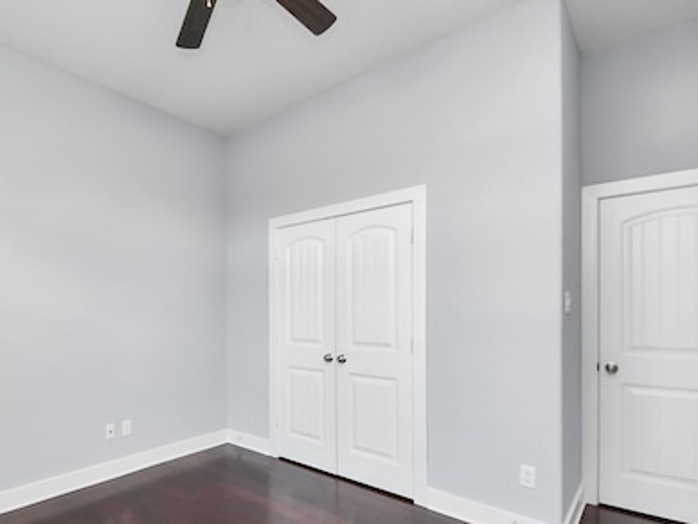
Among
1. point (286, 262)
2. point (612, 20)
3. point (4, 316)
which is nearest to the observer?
point (4, 316)

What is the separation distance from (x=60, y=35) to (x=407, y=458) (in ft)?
11.4

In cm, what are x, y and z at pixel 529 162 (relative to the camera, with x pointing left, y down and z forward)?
(-93, -51, 267)

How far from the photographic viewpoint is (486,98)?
284cm

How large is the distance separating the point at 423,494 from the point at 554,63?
101 inches

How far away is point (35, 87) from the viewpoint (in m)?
2.69

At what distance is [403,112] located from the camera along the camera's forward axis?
313 centimetres

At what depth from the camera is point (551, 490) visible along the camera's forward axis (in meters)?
2.42

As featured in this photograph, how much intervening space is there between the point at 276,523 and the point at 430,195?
2.24m

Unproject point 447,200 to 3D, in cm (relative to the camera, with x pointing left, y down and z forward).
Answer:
(-55, -35, 291)

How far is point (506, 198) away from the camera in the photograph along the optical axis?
2718 mm

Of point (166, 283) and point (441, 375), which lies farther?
point (166, 283)

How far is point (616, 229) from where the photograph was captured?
10.3 ft

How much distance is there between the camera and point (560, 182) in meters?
2.60

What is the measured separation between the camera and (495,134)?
279 cm

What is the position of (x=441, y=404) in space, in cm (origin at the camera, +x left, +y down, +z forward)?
(-54, 91, 279)

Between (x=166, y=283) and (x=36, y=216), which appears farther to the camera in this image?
(x=166, y=283)

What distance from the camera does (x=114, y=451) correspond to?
9.34 feet

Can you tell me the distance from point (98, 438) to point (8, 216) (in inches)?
65.1

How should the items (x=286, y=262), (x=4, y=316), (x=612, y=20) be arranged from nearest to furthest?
(x=4, y=316) → (x=612, y=20) → (x=286, y=262)

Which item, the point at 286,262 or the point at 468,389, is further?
the point at 286,262

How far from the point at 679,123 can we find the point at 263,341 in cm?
307

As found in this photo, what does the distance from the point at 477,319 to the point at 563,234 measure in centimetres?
62
